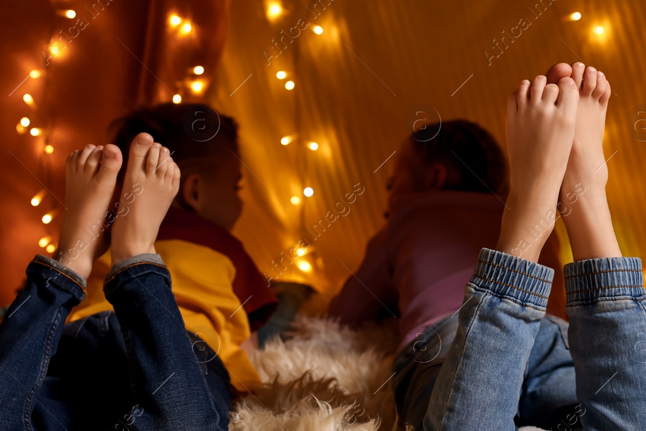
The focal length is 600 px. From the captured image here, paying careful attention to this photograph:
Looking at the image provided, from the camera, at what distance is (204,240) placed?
1.08 m

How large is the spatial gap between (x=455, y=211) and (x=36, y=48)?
88 cm

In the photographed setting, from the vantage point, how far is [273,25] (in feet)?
4.51

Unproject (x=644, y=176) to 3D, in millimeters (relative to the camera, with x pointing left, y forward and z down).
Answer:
(-708, 1343, -85)

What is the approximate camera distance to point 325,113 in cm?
141

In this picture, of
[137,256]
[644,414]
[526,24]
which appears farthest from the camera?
[526,24]

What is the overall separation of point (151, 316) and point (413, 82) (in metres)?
0.98

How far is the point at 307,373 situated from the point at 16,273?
0.69 metres

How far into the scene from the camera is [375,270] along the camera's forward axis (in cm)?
118

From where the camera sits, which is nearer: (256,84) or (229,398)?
(229,398)

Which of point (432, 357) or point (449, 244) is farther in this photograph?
point (449, 244)

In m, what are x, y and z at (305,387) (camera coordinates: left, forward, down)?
(0.02, 0.77, 0.22)

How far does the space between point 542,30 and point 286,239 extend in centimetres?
78

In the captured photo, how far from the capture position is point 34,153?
1179mm

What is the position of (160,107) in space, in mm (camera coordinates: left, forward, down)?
(339, 1252, -225)

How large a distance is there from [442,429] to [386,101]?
97cm

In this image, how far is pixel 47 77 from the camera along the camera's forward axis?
1.20 meters

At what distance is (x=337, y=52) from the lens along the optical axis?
1.43 m

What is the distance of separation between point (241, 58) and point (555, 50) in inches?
28.7

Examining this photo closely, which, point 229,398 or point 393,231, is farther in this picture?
point 393,231

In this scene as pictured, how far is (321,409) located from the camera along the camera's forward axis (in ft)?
2.11

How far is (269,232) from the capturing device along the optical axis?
1.30 metres

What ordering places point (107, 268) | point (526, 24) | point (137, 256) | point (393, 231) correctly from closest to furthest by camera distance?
point (137, 256) < point (107, 268) < point (393, 231) < point (526, 24)
